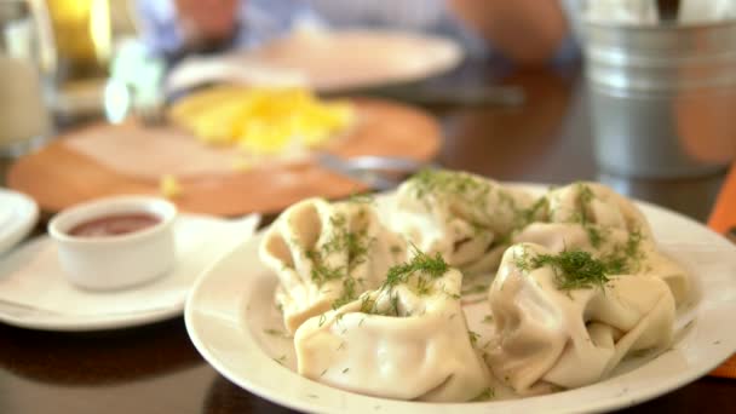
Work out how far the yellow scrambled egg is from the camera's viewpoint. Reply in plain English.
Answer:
The depth is 101.9cm.
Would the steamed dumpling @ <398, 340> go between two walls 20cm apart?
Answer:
Yep
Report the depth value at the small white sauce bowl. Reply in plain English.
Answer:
Looks like 72.4cm.
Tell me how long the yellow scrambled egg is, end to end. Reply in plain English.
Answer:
About 13.7cm, I think.
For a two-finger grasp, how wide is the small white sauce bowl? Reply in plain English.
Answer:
Just about 6.2cm.
